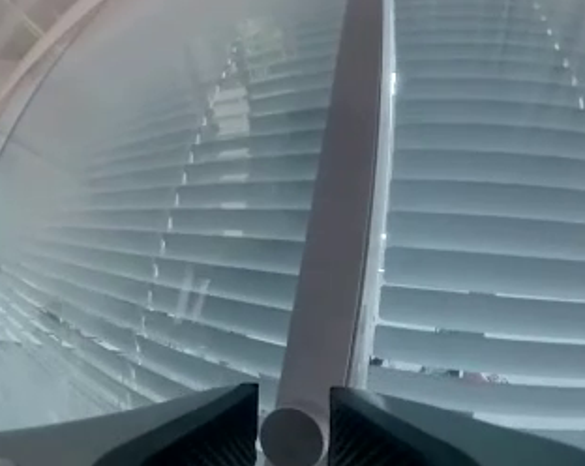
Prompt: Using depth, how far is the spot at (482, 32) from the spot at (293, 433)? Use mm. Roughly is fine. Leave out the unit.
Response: 327

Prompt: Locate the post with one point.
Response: (347, 154)

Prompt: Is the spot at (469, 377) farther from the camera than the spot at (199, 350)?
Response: nope

